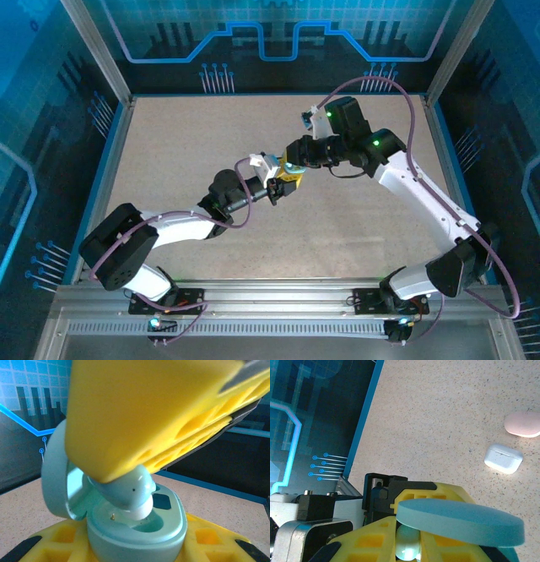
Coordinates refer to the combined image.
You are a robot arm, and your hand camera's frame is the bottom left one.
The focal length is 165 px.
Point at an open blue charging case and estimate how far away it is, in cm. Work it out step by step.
Location: (135, 537)
Edges: (43, 465), (178, 553)
Size in pixels = √((178 - 43)² + (553 - 465)²) = 161 px
Actual size ≈ 5.1 cm
Distance = focal length × actual size / size in pixels = 165 × 5.1 / 161 = 5.2 cm
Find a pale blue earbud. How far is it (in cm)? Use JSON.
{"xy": [126, 493], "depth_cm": 4.1}
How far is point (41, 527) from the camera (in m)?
0.374
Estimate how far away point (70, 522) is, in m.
0.068
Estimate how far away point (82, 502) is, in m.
0.063
